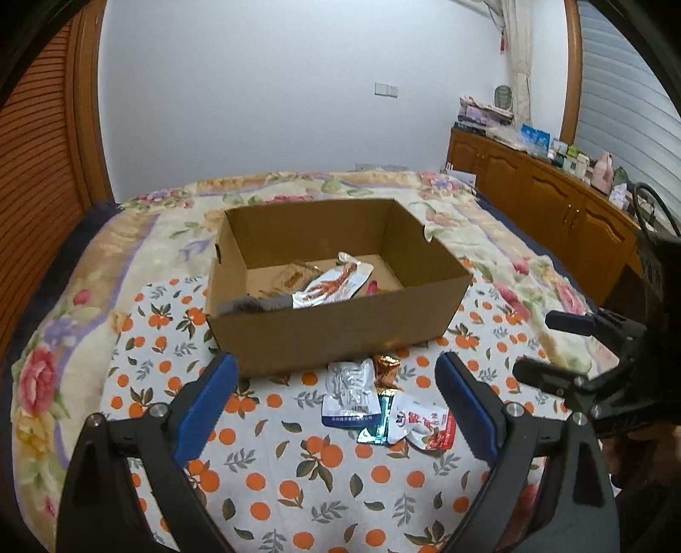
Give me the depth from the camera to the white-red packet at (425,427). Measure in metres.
0.253
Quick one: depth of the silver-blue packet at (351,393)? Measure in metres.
0.282
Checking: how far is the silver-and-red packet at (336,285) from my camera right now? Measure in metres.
0.427
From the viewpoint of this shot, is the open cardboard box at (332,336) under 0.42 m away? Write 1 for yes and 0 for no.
1
